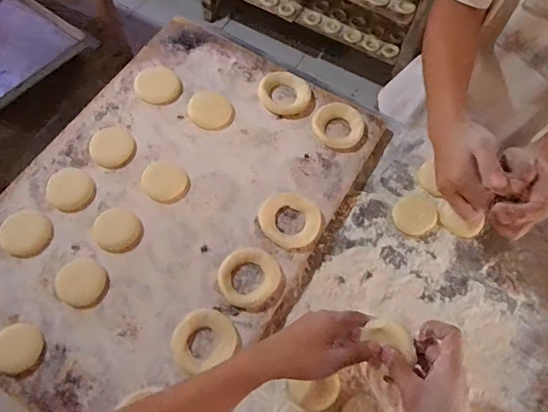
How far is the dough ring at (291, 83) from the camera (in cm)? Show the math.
Edges: (257, 94), (312, 94)
Real span: about 9.0 cm
Span in pixels = 312 - 257 = 55 px
Focal length: about 450 px
Depth = focal length * real span / span in pixels = 450 * 9.0 / 55 = 73.6 cm
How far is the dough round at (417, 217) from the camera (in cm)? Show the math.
Edges: (391, 215), (438, 215)
Real span: about 7.1 cm
Span in pixels = 438 - 391 = 47 px
Depth = focal length * real span / span in pixels = 450 * 7.1 / 47 = 68.0 cm
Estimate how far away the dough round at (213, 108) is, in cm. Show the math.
Edges: (186, 110), (234, 110)
Real span: about 7.8 cm
Span in pixels = 234 - 186 = 48 px
Depth = focal length * real span / span in pixels = 450 * 7.8 / 48 = 73.1 cm
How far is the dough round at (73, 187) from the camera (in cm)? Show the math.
Edges: (45, 189), (95, 189)
Real span: about 7.3 cm
Span in pixels = 95 - 45 = 50 px
Depth = focal length * real span / span in pixels = 450 * 7.3 / 50 = 65.7 cm
